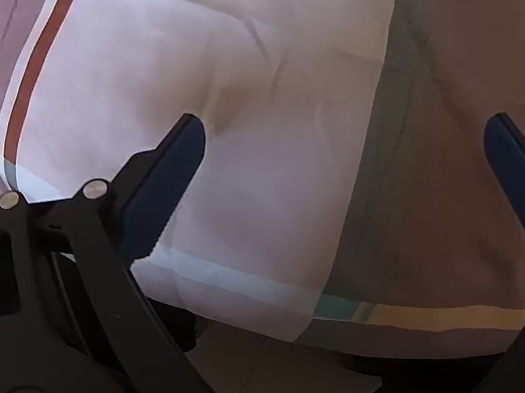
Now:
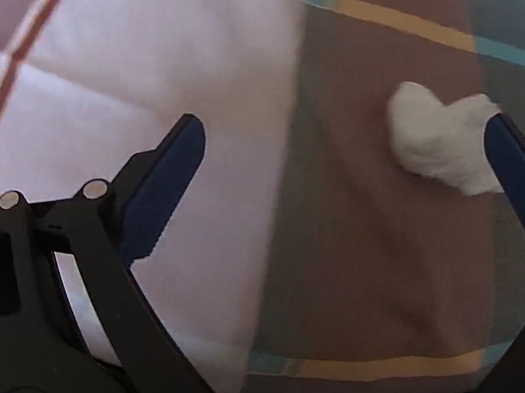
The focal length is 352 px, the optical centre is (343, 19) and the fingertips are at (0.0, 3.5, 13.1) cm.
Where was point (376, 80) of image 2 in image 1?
out of view
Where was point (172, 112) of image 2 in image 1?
[259, 14]
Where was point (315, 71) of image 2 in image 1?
out of view
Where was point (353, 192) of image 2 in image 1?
[454, 113]
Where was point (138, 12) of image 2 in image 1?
out of view
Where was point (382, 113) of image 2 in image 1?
[484, 30]
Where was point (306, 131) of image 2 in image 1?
[405, 40]
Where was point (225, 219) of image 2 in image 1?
[314, 137]
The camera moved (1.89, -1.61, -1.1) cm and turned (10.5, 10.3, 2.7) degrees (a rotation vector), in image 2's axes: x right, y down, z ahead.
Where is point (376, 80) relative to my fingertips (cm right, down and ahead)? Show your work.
In image 1: out of view, so can't triangulate
Estimated depth ≈ 19.1 cm
Right of the camera = (x − centre x) × depth ÷ focal length = (376 − 343) × 19.1 ÷ 352 = 1.8 cm
Down from the camera = (y − centre y) × depth ÷ focal length = (80 − 19) × 19.1 ÷ 352 = 3.3 cm
Offset = (right, down, depth) − fingertips = (1.8, 3.3, 19.1) − (0.0, 3.5, 13.1) = (1.8, -0.2, 6.0) cm
If I closed now, would that point be between the fingertips? no
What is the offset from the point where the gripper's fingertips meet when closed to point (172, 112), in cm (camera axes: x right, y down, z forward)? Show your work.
In image 1: (259, 14)
Lens distortion: too large to triangulate
Estimated depth ≈ 14.5 cm
Right of the camera ≈ -7.9 cm
Down from the camera ≈ 4.3 cm
Offset = (right, down, depth) − fingertips = (-7.9, 4.3, 14.5) − (0.0, 3.5, 13.1) = (-7.9, 0.8, 1.4) cm
If I closed now, would that point be between the fingertips? no
